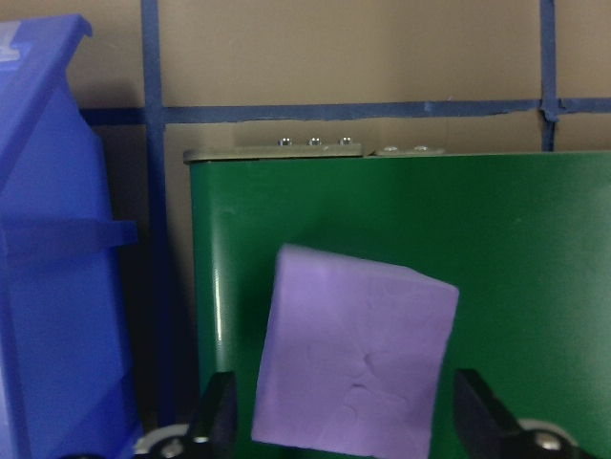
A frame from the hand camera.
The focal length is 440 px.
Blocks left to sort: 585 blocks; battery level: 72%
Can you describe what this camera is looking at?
A purple block sits between the dark tips of a gripper, in front of a smooth green surface with small metal fittings along its top edge. A blue plastic bin or similar object is on the left. Behind them is a tan surface marked with dark blue lines that look like tape.
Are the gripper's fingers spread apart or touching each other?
Spread apart
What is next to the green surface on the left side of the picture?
A blue plastic object, like a bin
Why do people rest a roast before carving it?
Resting lets the juices settle back into the meat so fewer run out when it is cut.
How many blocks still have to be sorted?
There are 585 blocks left to sort.
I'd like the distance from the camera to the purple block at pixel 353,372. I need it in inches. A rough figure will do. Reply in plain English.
That's 6 in.
